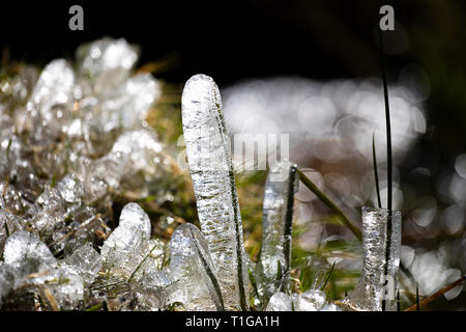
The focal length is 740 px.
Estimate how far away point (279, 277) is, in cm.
20.7
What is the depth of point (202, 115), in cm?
18.3
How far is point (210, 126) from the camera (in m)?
0.18
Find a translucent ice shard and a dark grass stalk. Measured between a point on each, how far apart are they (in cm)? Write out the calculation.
Translucent ice shard: pixel (214, 187), depth ≈ 18.7 cm
Dark grass stalk: pixel (387, 159), depth ≈ 19.1 cm
Gap in the image plane ≈ 4.5 cm
Depth gap = 19.1 − 18.7 = 0.4 cm
Straight-line distance = √(gap in the image plane² + depth gap²) = √(4.5² + 0.4²) = 4.5 cm
